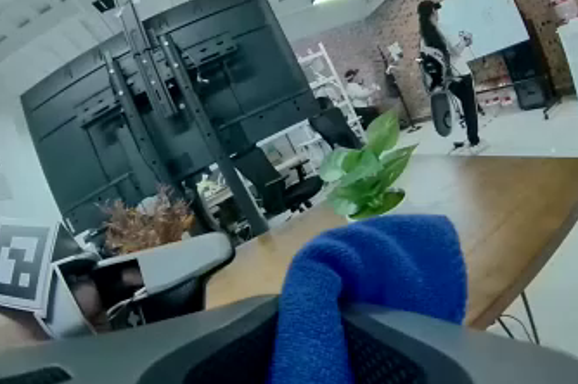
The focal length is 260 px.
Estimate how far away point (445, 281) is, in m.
0.11
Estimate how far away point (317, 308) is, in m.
0.09
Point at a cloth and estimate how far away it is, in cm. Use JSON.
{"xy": [371, 256], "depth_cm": 10.6}
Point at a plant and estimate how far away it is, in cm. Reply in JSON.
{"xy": [367, 177], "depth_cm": 36.1}
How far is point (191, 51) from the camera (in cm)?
84.9
